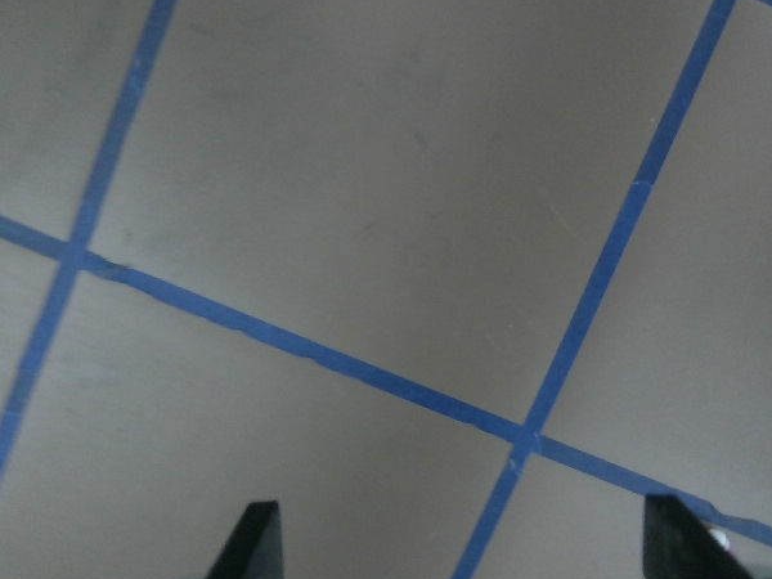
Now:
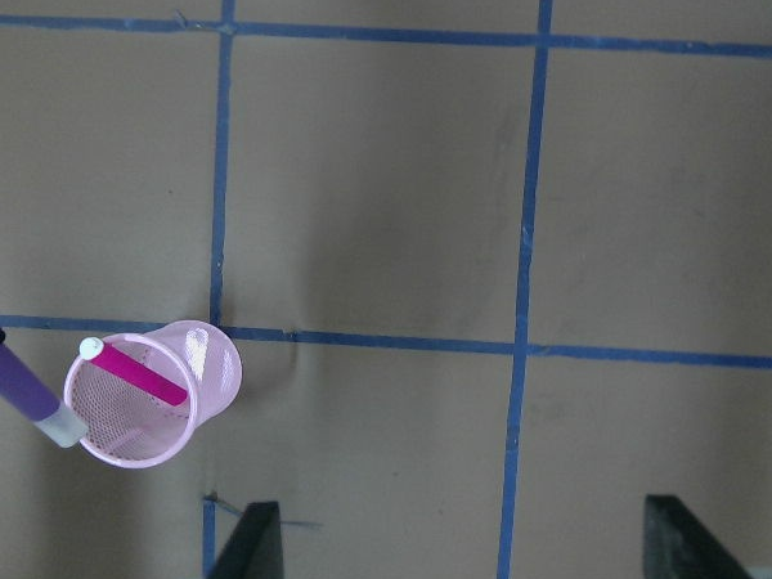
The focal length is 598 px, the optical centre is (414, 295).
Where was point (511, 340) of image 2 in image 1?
[62, 236]
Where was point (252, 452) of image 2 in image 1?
out of view
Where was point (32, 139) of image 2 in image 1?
out of view
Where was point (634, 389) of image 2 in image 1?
[235, 379]
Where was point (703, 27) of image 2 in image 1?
out of view
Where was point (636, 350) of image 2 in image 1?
[255, 320]
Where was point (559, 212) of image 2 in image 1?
[199, 55]
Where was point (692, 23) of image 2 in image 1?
out of view
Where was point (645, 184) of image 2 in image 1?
[348, 60]
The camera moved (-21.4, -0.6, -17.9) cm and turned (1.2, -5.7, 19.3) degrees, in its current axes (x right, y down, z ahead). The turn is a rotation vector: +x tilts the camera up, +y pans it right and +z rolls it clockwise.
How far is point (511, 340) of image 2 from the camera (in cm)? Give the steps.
In image 1: (62, 236)
Lens distortion: small
Without the rotation = (62, 236) rotated by (-1.2, 5.7, -19.3) degrees = (139, 355)
Parallax in x = 139 − 511 = -372 px
Pixels from centre = 139 − 414 = -275 px
Depth = (focal length × move right − pixels from centre × move ahead) / parallax = (598 × (-21.4) − (-275) × (-17.9)) / (-372) = (-12797.2 − 4922.5) / (-372) = -17719.7 / (-372) = 47.6 cm
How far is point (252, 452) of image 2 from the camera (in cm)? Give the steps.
In image 1: out of view, so can't triangulate
Estimated depth ≈ 49.3 cm
